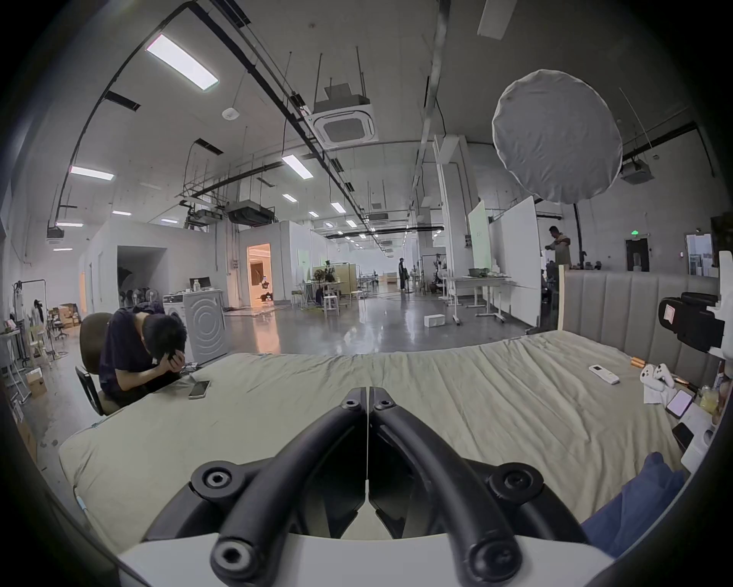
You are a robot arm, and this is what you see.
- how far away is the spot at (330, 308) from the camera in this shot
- 17.6ft.
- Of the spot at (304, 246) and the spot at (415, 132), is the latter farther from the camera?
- No.
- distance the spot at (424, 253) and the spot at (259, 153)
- 20.2ft.
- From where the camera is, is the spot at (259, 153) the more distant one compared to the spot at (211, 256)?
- No.
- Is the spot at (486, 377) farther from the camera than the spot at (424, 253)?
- No.
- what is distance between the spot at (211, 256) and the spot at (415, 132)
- 25.1ft.
